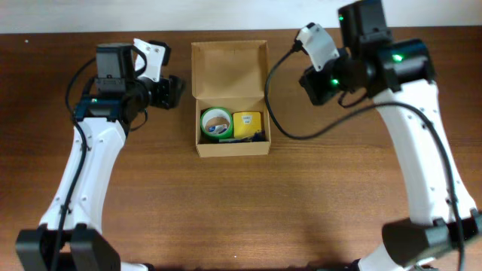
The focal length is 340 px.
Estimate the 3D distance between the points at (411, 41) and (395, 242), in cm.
27.8
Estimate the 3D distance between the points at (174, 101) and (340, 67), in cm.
34.1
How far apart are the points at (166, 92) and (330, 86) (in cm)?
31.8
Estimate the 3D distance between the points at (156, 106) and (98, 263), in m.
0.366
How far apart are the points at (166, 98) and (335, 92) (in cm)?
33.1
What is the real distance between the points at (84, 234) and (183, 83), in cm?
43.4
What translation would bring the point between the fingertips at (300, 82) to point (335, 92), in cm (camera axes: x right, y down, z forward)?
4.8, 3.1, -8.5
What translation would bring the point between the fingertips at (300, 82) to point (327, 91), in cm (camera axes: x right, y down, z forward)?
3.3, 3.1, -9.3
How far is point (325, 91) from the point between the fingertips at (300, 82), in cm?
10.3
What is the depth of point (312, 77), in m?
0.603
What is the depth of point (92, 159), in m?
0.480
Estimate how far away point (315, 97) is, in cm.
61.1
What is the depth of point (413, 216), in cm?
45.1
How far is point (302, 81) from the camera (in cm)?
69.5
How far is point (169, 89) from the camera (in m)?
0.687
